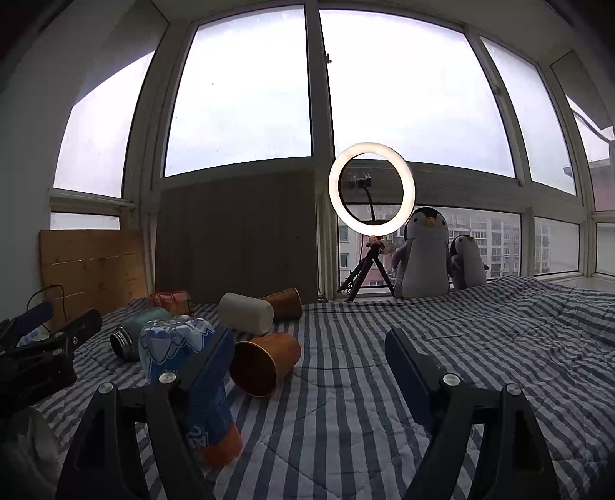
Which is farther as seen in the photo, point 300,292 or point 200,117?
point 200,117

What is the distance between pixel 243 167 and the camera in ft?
2.347

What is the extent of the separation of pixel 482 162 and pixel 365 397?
0.969 meters

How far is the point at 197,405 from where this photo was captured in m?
0.064

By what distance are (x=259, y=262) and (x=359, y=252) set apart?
325 millimetres

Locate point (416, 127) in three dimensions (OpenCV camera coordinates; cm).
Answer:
(40.0, -51.3, 69.8)

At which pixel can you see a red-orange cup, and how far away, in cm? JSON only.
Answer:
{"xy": [170, 301], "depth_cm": 44.4}

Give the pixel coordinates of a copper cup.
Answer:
(265, 361)

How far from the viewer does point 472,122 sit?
67.6 cm

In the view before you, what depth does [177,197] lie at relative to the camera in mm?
699

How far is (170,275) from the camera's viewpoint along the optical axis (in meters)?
0.686

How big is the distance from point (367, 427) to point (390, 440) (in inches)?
1.14

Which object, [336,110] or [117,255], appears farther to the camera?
[336,110]

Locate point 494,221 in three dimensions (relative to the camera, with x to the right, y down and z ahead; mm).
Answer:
(759, -187, 737)

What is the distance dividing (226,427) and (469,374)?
0.969 feet

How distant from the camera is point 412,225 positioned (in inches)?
26.32

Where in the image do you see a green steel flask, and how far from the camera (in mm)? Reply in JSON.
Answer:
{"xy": [134, 335], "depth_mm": 292}

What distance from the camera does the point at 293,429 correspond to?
190mm

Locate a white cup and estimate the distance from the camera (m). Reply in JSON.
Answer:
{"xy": [246, 313], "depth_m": 0.435}

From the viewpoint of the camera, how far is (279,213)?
67.2cm

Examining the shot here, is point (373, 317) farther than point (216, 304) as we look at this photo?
No
